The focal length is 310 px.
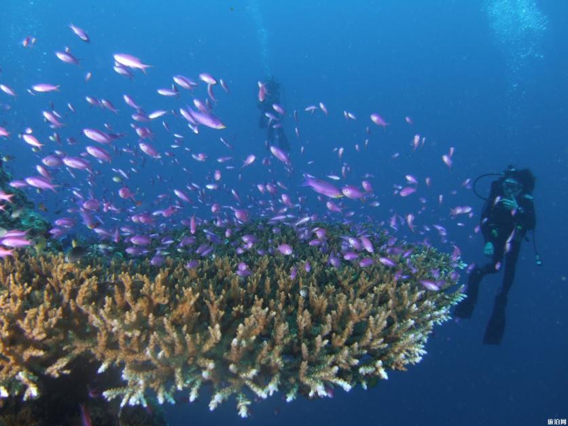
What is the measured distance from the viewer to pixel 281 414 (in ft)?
36.1

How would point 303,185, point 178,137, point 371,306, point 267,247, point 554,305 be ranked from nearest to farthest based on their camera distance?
point 371,306 < point 303,185 < point 267,247 < point 178,137 < point 554,305

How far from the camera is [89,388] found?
3496mm

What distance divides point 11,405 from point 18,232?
7.89ft

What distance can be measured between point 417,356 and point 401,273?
1714mm

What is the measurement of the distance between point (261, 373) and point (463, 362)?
916 inches

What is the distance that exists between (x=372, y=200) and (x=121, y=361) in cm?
953

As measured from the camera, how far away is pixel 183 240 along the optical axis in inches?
225

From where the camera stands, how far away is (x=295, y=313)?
3725 millimetres

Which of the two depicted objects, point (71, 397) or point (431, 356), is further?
point (431, 356)

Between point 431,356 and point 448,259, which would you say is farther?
point 431,356

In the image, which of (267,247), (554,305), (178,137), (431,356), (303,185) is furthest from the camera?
(554,305)

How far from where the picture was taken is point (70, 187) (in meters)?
9.27

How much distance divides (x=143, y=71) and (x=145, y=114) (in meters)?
1.65

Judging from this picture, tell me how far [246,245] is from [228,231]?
718mm

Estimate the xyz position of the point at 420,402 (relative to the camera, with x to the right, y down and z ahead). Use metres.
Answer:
(7.25, 10.08, 16.25)

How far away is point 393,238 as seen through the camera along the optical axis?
665 centimetres

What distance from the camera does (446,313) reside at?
4809 mm

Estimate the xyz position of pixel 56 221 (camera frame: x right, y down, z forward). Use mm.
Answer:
(-4437, 159, 5965)

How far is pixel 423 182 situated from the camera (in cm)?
6406

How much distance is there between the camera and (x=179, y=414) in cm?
873

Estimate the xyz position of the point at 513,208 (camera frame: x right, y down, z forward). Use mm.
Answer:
(6027, -125, 8031)

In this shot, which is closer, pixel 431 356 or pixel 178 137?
pixel 178 137
